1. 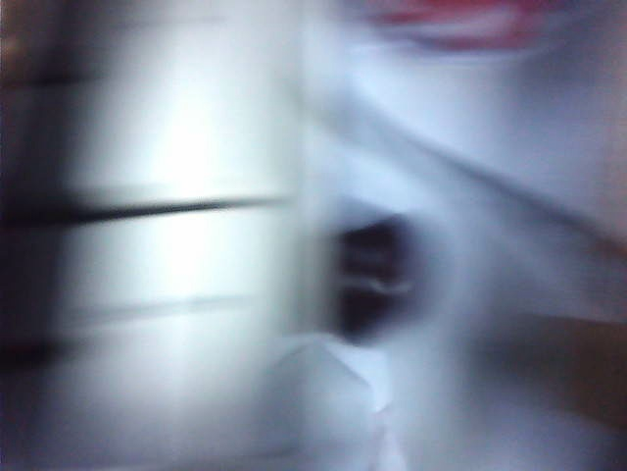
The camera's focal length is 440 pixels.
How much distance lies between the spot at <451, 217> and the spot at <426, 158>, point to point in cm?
1.5 cm

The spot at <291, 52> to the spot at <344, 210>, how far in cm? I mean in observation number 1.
4.0 cm

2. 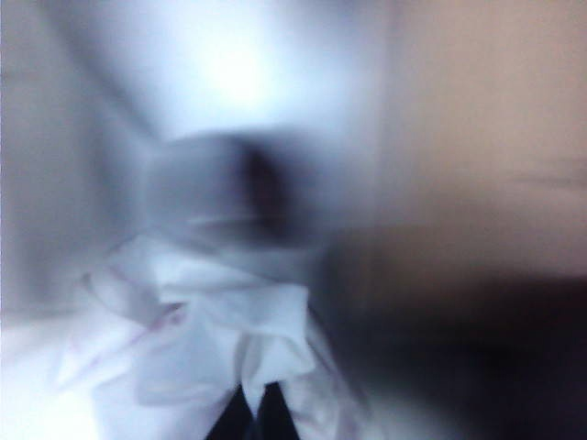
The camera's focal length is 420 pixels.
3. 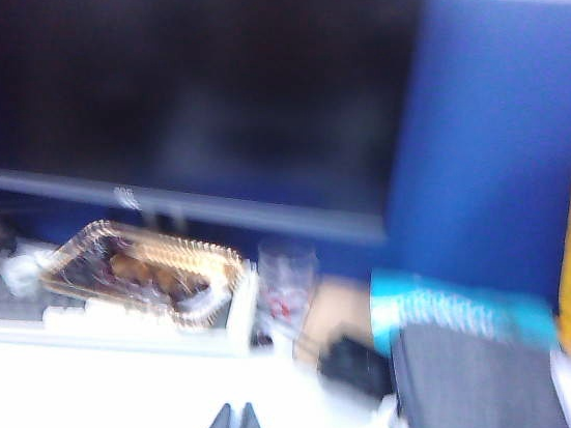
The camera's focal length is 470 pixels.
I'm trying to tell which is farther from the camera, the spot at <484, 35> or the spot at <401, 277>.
the spot at <401, 277>

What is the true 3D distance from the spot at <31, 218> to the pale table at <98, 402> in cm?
42.7 cm

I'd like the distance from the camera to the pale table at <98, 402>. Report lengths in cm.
48.2 cm

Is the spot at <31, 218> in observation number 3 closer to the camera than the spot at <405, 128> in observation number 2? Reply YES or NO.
NO

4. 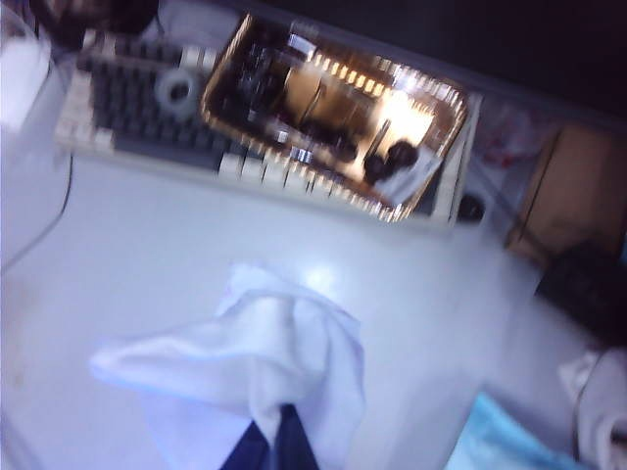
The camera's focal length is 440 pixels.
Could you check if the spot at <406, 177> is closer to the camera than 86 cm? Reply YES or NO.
YES

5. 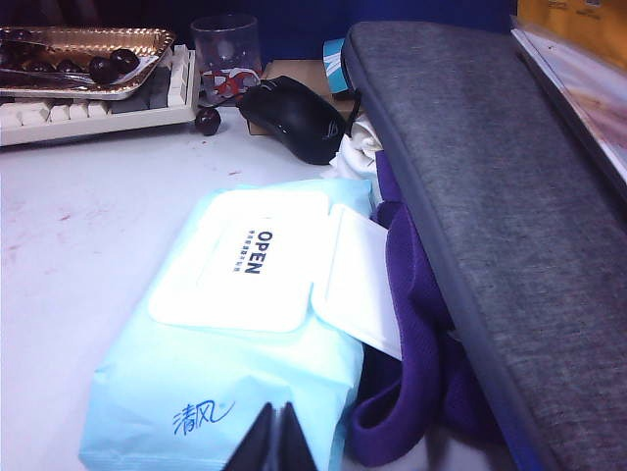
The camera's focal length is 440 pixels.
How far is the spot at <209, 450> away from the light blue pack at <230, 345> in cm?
4.5 cm

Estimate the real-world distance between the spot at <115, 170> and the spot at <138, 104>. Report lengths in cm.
7.7 cm

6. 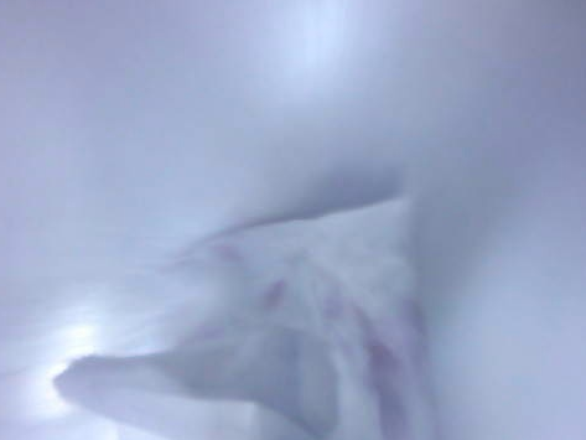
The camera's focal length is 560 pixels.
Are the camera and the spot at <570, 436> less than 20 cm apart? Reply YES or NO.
YES

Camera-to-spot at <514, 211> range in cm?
14.5 cm

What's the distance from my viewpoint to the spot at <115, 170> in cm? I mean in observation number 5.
43.2 cm

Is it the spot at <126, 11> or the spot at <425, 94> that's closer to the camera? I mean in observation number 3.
the spot at <126, 11>

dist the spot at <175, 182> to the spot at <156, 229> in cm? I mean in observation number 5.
7.4 cm

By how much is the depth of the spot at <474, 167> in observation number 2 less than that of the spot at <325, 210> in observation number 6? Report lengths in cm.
5.8 cm

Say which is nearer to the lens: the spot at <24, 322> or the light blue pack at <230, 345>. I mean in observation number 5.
the light blue pack at <230, 345>

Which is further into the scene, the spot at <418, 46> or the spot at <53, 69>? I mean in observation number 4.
the spot at <53, 69>

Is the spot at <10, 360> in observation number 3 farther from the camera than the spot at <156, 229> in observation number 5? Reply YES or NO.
YES

